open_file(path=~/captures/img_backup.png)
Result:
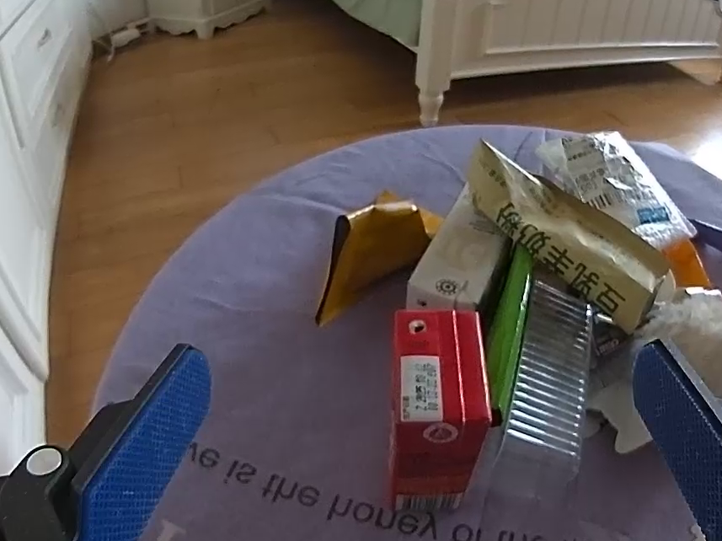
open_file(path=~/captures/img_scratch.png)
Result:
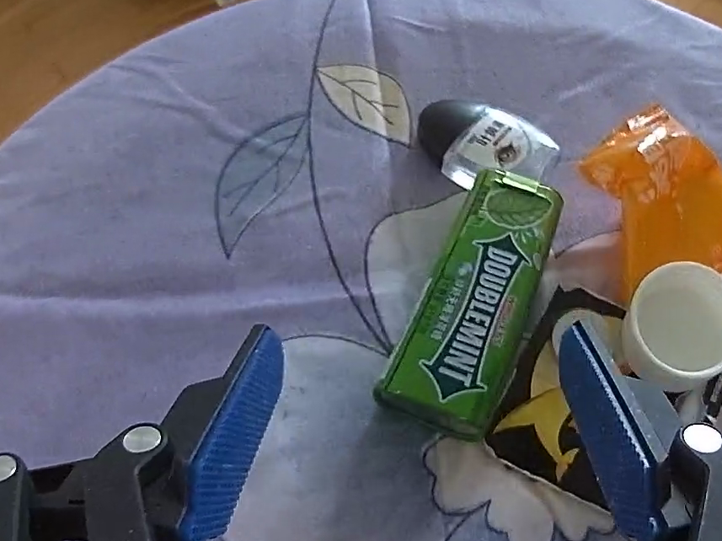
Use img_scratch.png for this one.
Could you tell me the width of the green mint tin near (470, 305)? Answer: Roughly 1.2 in.
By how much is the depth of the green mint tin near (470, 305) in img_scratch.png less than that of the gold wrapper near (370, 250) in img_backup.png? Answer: 6.0 in.
